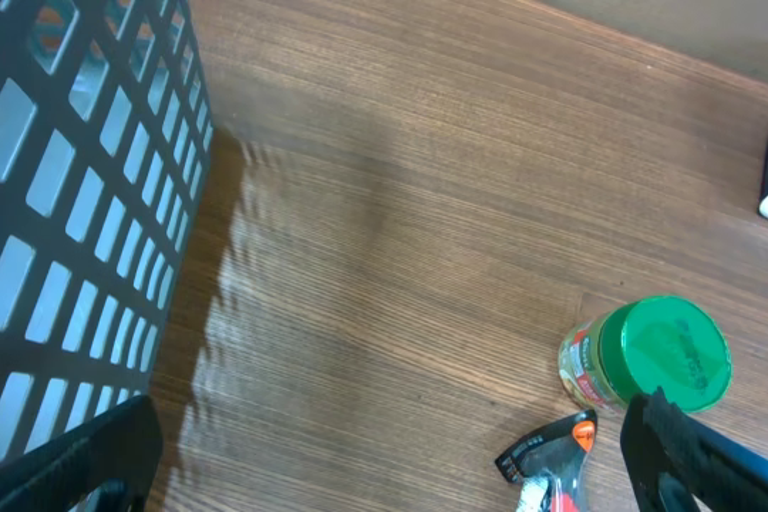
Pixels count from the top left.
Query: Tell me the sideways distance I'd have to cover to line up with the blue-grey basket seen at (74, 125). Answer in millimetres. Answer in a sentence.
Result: Measured sideways from the fingers, the position of the blue-grey basket seen at (74, 125) is 106 mm left.
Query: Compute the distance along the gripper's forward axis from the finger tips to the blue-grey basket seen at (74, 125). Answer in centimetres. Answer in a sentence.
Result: The remaining forward travel before the fingers are even with the blue-grey basket seen at (74, 125) is 8.6 cm.
